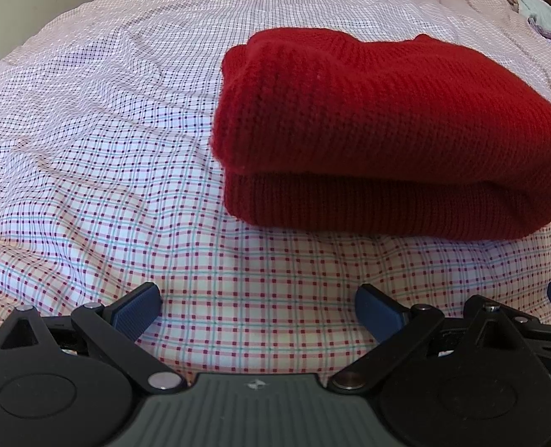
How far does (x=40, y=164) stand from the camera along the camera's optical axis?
0.198m

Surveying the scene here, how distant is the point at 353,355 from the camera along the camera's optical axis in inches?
5.09

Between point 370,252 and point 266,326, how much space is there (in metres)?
0.065

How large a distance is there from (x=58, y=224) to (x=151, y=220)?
2.43 inches

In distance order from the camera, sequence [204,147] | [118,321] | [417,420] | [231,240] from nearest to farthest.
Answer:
1. [417,420]
2. [118,321]
3. [231,240]
4. [204,147]

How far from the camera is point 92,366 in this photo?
57mm

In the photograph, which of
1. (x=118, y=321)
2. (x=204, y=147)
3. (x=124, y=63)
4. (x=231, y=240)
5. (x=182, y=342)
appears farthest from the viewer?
(x=124, y=63)

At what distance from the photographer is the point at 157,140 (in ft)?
0.710

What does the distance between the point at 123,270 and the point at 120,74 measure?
0.276m

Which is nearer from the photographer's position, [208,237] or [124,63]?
[208,237]

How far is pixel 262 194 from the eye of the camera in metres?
0.135

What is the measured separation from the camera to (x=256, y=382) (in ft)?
0.199

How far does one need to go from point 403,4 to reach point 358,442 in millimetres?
728

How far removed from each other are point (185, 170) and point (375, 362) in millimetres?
165

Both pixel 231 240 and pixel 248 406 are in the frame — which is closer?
pixel 248 406

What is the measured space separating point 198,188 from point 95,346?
12.7 cm

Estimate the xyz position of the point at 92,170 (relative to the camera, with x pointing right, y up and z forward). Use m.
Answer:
(-0.134, 0.039, 0.201)

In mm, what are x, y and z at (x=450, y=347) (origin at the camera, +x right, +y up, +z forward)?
(58, -41, 86)

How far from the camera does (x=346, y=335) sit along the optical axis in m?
0.134

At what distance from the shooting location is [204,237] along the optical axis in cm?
16.3

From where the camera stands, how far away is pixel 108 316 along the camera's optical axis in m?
0.092

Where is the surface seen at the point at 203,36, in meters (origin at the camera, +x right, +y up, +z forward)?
(-0.098, 0.262, 0.378)

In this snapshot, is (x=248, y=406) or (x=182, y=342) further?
(x=182, y=342)
